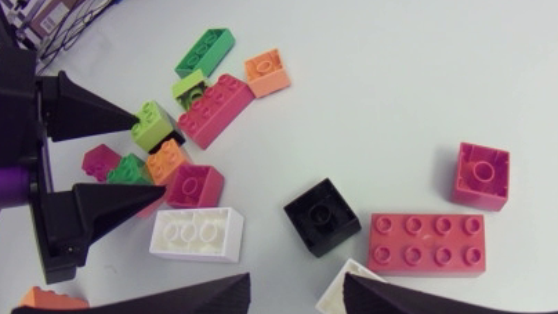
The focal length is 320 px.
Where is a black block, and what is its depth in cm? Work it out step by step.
Pixel: (321, 215)
Opposite edges: (299, 233), (345, 202)
Size in the image = √((345 − 299)² + (233 − 202)²) = 55 px
True size ≈ 3.2 cm
Depth = focal length × true size ÷ size in the image = 320 × 3.2 ÷ 55 = 18.6 cm
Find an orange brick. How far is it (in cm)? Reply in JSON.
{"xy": [265, 71], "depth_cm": 23.8}
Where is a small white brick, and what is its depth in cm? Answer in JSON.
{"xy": [198, 234], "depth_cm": 19.5}
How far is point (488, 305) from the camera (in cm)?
14.5
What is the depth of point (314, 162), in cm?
21.4
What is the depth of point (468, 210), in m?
0.169
